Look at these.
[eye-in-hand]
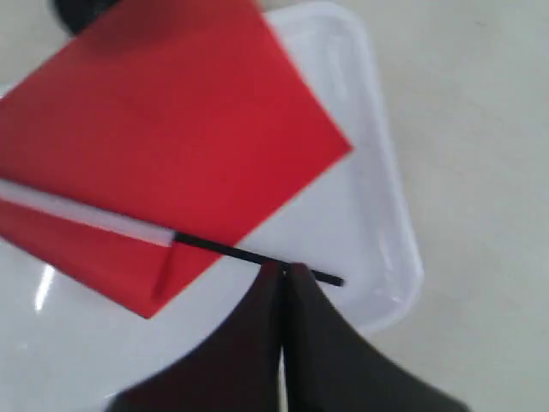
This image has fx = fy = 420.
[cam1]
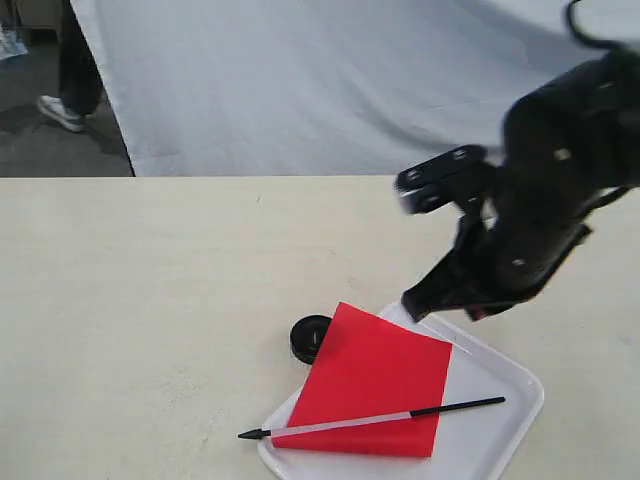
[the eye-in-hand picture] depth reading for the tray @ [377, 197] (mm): 267
